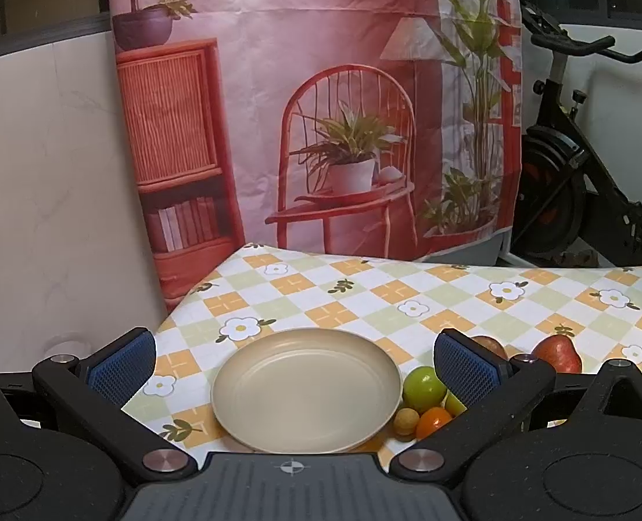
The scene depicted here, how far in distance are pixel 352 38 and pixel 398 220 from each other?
530 millimetres

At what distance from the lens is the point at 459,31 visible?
3.647 feet

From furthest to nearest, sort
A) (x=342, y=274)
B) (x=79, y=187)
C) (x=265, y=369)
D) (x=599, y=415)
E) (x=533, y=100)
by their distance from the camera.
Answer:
(x=533, y=100) → (x=79, y=187) → (x=342, y=274) → (x=265, y=369) → (x=599, y=415)

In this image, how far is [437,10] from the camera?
1051 millimetres

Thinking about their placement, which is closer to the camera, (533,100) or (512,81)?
(512,81)

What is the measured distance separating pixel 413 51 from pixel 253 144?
523 mm

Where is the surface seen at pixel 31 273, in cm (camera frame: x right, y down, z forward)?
(-83.9, 5.2, 106.7)

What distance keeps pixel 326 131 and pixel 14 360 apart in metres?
1.19

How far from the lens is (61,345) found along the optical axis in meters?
1.19

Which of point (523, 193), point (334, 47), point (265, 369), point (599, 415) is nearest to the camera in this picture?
point (599, 415)

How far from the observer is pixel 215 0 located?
781 mm

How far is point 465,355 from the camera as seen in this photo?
0.12 metres

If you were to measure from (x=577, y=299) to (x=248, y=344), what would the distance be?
0.48 m

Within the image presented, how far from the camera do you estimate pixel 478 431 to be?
0.231 ft

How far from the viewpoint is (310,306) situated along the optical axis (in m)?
0.62

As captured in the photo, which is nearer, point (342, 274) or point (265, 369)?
point (265, 369)

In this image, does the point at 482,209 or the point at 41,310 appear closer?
the point at 41,310

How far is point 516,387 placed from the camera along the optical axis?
3.31 inches

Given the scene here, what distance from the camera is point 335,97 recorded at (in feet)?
3.31

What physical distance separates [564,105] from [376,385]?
1376mm

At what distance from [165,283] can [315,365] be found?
0.59m

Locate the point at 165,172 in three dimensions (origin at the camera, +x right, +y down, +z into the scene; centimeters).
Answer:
(-33.0, -18.6, 87.3)

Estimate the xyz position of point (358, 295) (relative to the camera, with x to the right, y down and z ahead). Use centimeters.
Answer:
(5.6, 5.1, 64.3)
